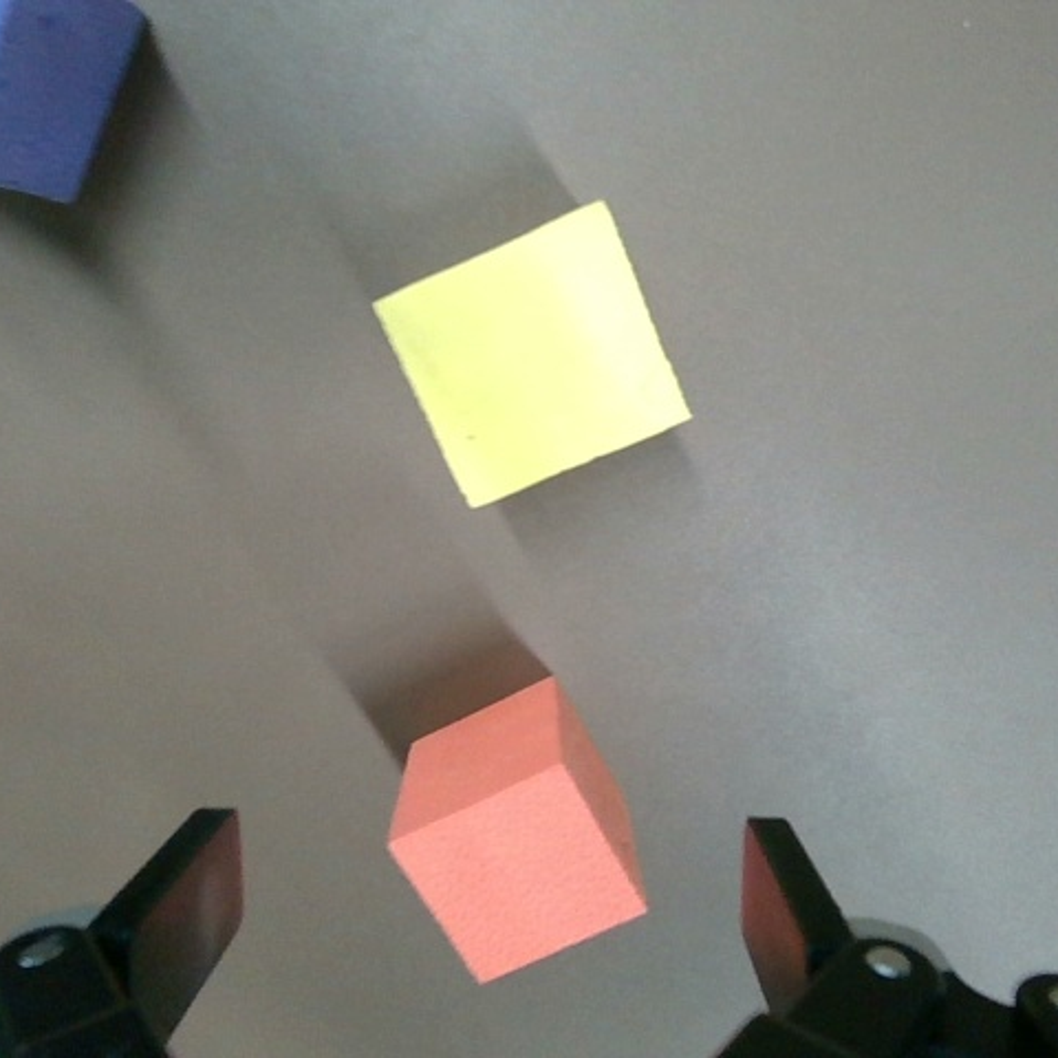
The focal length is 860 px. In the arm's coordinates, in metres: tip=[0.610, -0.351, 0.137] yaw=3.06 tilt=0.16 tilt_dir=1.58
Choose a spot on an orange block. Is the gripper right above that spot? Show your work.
Orange block: at (514, 827)
Going straight down, the gripper lands at: (510, 616)
Gap right in the picture: about 0.001 m
Gap up in the picture: about -0.045 m
Picture right, in the arm's axes = (cos(yaw), sin(yaw)) = (cos(3.06), sin(3.06)) = (-0.997, 0.082)
Picture up, in the arm's axes = (-sin(yaw), cos(yaw)) = (-0.082, -0.997)
Move = gap right * picture right + gap up * picture up = 0.001 * (-0.997, 0.082) + (-0.045) * (-0.082, -0.997) = (0.003, 0.045) m
Goal = tip + move = (0.610, -0.351) + (0.003, 0.045) = (0.613, -0.306) m
Distance to move = sqrt(0.003^2 + 0.045^2) = 0.045 m
Lined up (within 0.02 m)? 0.045 >= 0.02, so no
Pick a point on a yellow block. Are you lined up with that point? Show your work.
Yellow block: at (530, 355)
Going straight down, the gripper lands at: (510, 616)
Gap right in the picture: about 0.010 m
Gap up in the picture: about 0.092 m
Picture right, in the arm's axes = (cos(yaw), sin(yaw)) = (cos(3.06), sin(3.06)) = (-0.997, 0.082)
Picture up, in the arm's axes = (-sin(yaw), cos(yaw)) = (-0.082, -0.997)
Move = gap right * picture right + gap up * picture up = 0.010 * (-0.997, 0.082) + 0.092 * (-0.082, -0.997) = (-0.018, -0.091) m
Goal = tip + move = (0.610, -0.351) + (-0.018, -0.091) = (0.592, -0.442) m
Distance to move = sqrt((-0.018)^2 + (-0.091)^2) = 0.093 m
Lined up (within 0.02 m)? 0.093 >= 0.02, so no
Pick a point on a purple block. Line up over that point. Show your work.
Purple block: at (1, 76)
Going straight down, the gripper lands at: (510, 616)
Gap right in the picture: about -0.118 m
Gap up in the picture: about 0.162 m
Picture right, in the arm's axes = (cos(yaw), sin(yaw)) = (cos(3.06), sin(3.06)) = (-0.997, 0.082)
Picture up, in the arm's axes = (-sin(yaw), cos(yaw)) = (-0.082, -0.997)
Move = gap right * picture right + gap up * picture up = -0.118 * (-0.997, 0.082) + 0.162 * (-0.082, -0.997) = (0.104, -0.171) m
Goal = tip + move = (0.610, -0.351) + (0.104, -0.171) = (0.714, -0.522) m
Distance to move = sqrt(0.104^2 + (-0.171)^2) = 0.200 m
Lined up before moving (within 0.02 m)? 0.200 >= 0.02, so no
